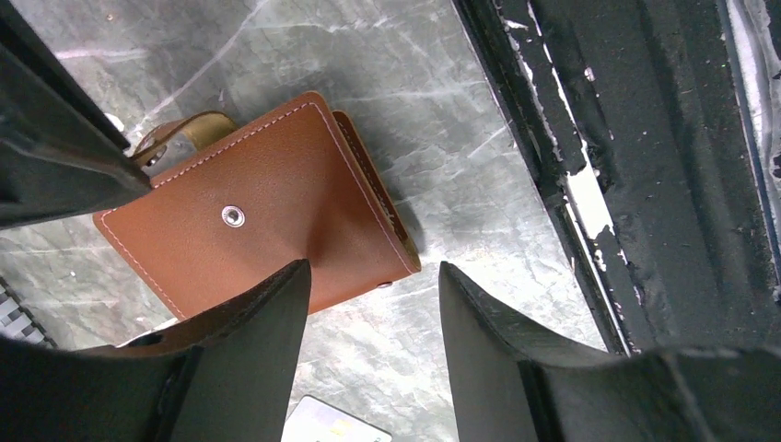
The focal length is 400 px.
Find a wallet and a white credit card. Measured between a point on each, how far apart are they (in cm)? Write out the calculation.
Wallet: at (274, 200), depth ≈ 14.3 cm
White credit card: at (318, 423), depth ≈ 21.5 cm
Gap in the image plane ≈ 11.7 cm
Depth gap = 21.5 - 14.3 = 7.2 cm
Distance = √(gap in the image plane² + depth gap²) = √(11.7² + 7.2²) = 13.7 cm
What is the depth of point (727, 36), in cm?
12.7
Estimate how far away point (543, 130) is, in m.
0.14
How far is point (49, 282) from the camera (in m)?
0.19
